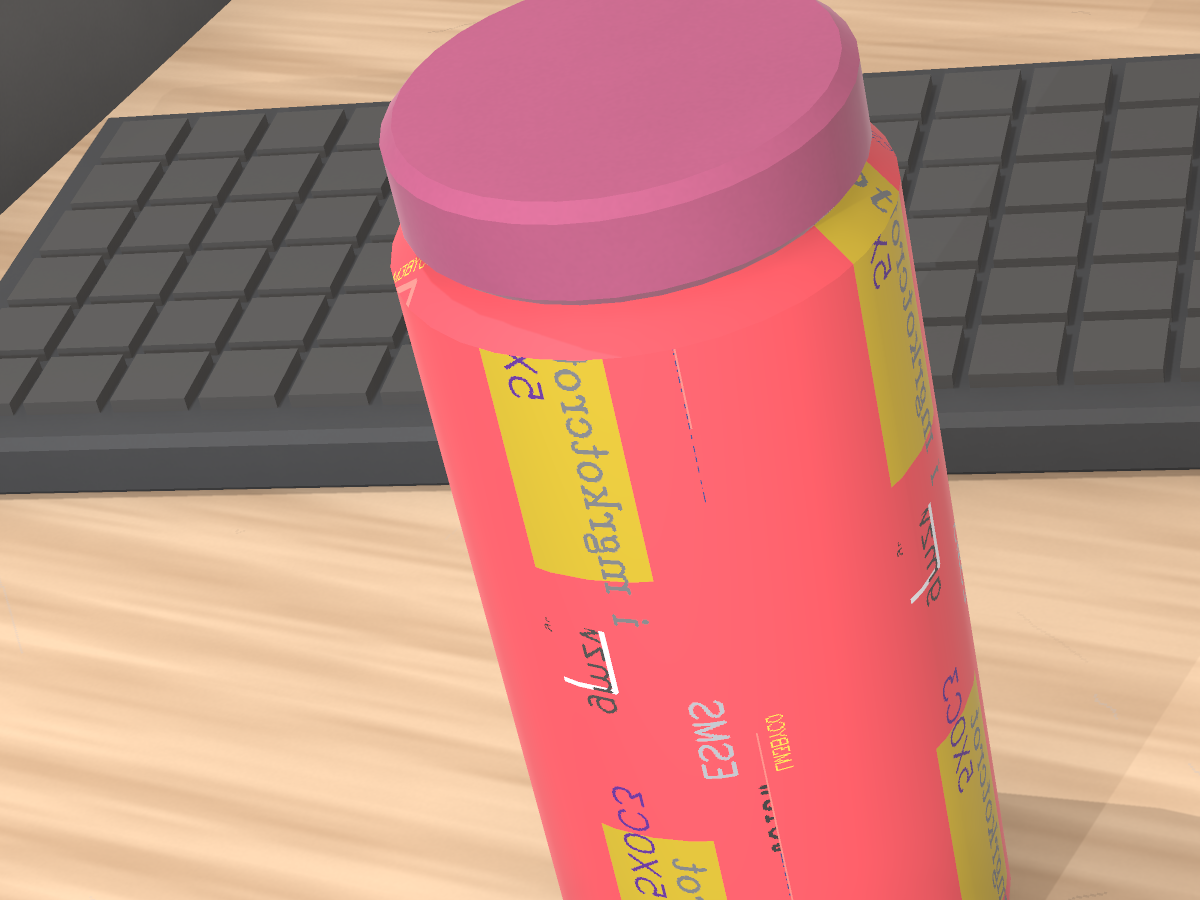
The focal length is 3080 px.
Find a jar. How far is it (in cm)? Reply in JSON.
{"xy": [697, 449], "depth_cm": 38.4}
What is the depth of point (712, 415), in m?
0.382
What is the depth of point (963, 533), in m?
0.550
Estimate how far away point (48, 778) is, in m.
0.543
